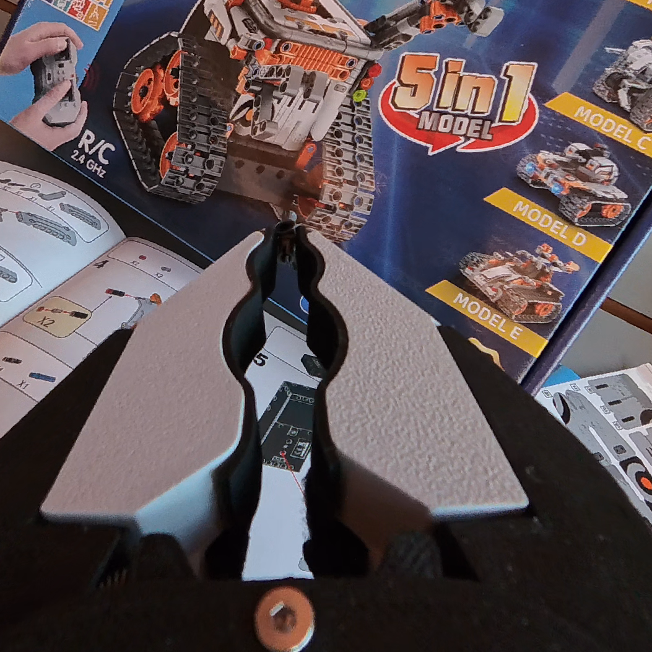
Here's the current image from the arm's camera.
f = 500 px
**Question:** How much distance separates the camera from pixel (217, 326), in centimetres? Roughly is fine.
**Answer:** Depth: 9 cm.

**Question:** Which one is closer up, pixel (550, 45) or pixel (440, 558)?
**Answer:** Pixel (440, 558) is the nearer one.

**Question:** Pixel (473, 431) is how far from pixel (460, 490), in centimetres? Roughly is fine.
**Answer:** Approximately 1 cm.

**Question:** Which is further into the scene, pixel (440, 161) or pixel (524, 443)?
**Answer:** It would be pixel (440, 161).

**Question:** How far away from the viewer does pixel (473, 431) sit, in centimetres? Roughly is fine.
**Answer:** 8 cm from the camera.

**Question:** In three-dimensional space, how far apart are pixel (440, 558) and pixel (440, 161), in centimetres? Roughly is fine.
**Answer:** My estimate is 17 cm.

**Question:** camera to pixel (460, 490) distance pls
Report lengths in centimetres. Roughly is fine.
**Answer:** 7 cm from the camera.

